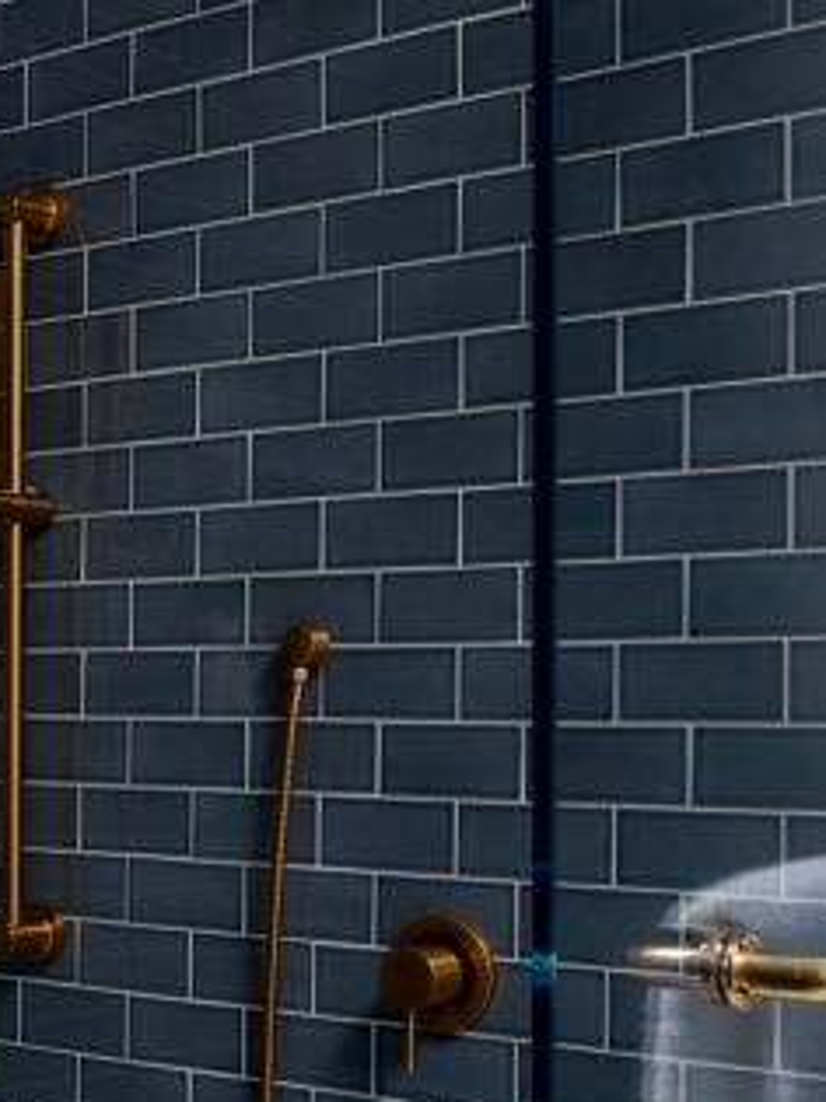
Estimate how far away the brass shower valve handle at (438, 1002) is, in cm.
211.7
